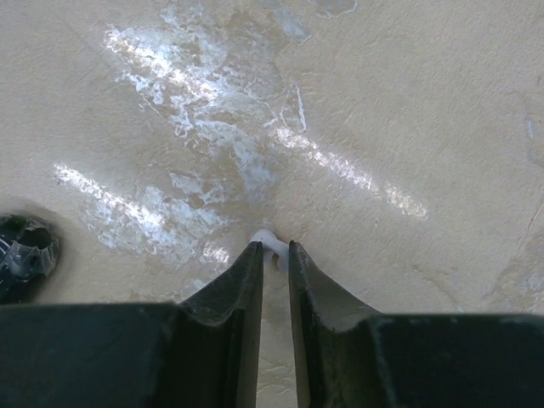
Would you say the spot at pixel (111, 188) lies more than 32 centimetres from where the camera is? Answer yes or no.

no

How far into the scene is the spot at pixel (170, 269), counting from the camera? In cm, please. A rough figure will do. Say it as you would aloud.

seventeen centimetres

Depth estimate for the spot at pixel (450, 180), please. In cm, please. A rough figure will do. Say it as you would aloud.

seventeen centimetres

